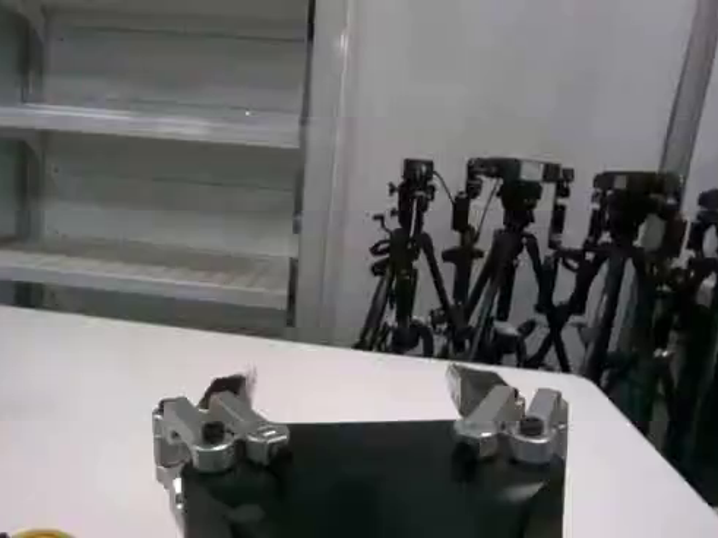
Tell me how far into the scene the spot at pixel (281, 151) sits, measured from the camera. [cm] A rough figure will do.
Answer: Its depth is about 142 cm.
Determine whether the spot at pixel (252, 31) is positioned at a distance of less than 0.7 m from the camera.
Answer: No.
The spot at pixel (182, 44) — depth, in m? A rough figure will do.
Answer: It's roughly 1.42 m from the lens.
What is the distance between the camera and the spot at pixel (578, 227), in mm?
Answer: 1593 mm from the camera.
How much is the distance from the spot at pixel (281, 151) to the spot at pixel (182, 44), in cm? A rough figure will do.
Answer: About 43 cm apart.
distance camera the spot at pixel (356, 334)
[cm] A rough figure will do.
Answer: Roughly 164 cm from the viewpoint.
